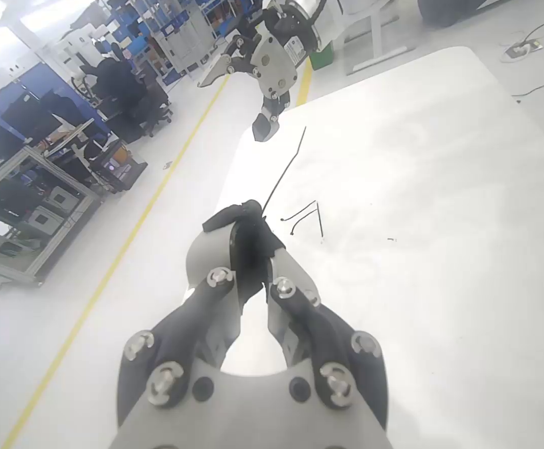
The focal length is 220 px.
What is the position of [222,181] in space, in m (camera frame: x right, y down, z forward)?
(-0.435, -0.363, 1.887)

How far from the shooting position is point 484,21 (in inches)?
66.17

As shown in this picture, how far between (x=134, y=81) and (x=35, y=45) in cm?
232.6

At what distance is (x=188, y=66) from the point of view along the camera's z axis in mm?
4468

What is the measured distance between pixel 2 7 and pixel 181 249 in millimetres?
5898

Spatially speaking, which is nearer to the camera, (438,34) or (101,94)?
(438,34)

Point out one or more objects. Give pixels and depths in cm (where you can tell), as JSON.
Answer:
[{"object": "table", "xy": [449, 215], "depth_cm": 34.1}, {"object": "zip tie", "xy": [286, 169]}]

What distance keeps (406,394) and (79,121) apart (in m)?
4.021

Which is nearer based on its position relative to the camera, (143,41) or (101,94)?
(101,94)

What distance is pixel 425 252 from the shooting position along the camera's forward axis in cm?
32.4

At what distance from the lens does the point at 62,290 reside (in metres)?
1.995

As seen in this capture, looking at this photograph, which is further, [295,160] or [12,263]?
[12,263]

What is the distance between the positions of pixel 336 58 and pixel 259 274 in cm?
285.7

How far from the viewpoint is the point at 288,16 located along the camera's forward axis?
0.279 metres

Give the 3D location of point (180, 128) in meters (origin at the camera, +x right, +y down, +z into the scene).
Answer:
(-1.327, -1.357, 3.142)

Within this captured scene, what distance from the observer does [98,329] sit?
1.478m

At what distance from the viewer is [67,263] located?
227.7 cm

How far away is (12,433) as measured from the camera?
1265 mm
